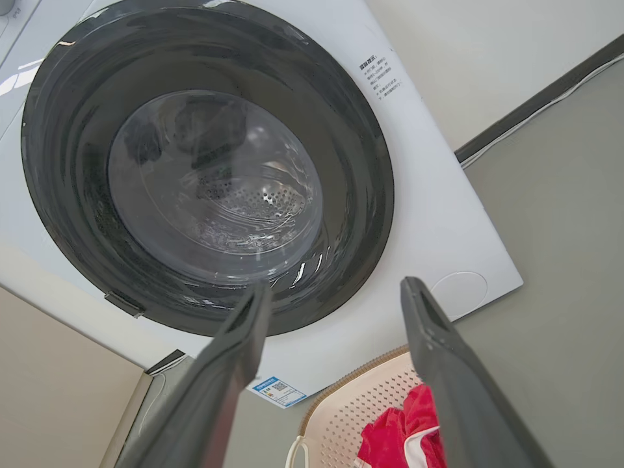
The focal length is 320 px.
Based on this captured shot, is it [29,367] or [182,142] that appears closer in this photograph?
[182,142]

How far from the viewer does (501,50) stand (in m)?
0.911

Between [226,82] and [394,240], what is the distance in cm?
33.1

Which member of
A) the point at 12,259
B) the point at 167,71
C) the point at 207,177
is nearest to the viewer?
the point at 167,71

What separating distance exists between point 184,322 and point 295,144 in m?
0.370

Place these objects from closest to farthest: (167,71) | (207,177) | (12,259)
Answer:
(167,71), (207,177), (12,259)

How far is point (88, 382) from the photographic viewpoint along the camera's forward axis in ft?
4.407

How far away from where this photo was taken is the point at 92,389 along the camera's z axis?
1340 mm

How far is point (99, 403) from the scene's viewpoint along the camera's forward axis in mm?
1328

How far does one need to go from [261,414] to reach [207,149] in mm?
719

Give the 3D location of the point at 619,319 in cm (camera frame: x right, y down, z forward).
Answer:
(45.7, 12.6, 42.9)

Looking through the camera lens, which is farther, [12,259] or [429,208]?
[12,259]

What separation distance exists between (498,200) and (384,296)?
1.466ft

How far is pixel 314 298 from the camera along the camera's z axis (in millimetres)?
549

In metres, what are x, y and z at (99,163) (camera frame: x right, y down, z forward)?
(-0.297, -0.098, 0.471)

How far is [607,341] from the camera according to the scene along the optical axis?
1.381ft

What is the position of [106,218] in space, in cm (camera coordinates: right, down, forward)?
(-31.3, -2.3, 51.0)

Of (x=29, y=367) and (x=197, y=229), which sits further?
(x=29, y=367)

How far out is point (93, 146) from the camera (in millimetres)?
459

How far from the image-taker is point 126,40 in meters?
0.383

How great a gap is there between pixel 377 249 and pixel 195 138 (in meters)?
0.322

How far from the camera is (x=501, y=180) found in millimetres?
844

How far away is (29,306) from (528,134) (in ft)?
6.321
